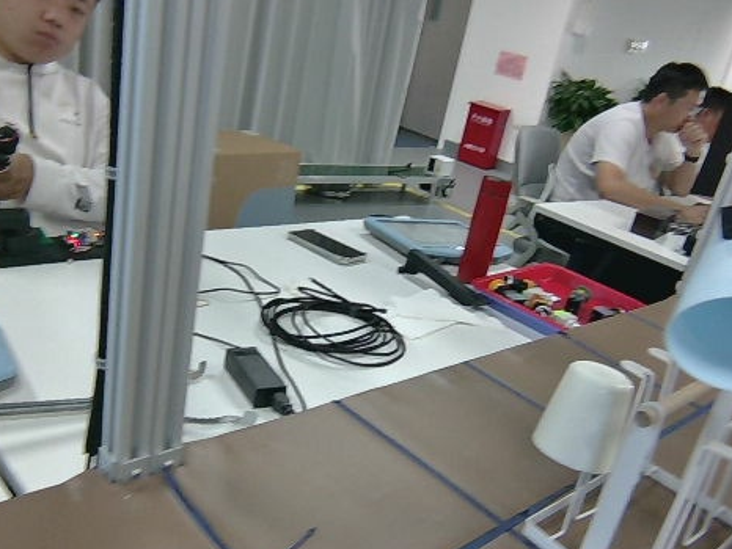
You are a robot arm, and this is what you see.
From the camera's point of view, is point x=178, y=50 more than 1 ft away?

Yes

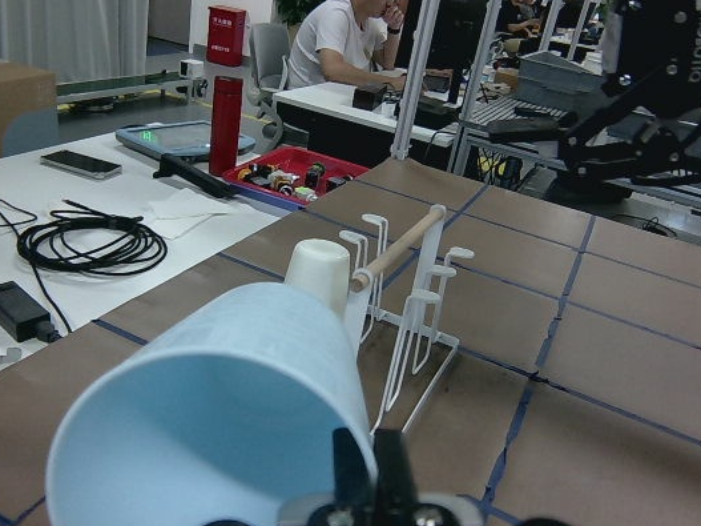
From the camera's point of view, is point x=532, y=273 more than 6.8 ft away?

No

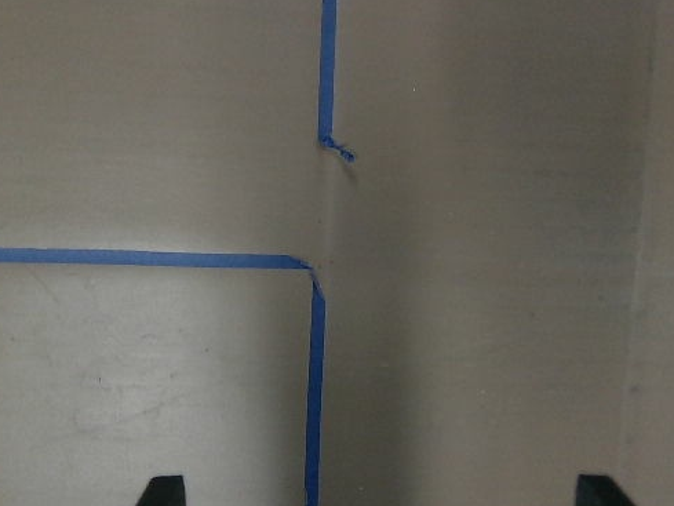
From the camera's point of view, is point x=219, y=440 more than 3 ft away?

No

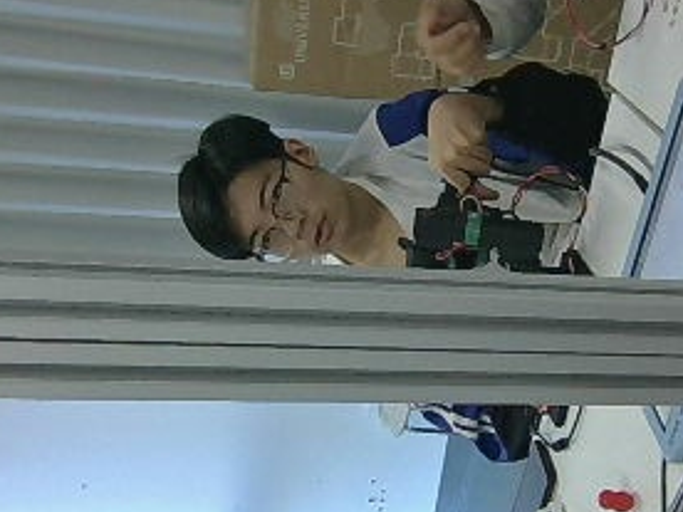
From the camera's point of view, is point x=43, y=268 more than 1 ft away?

Yes

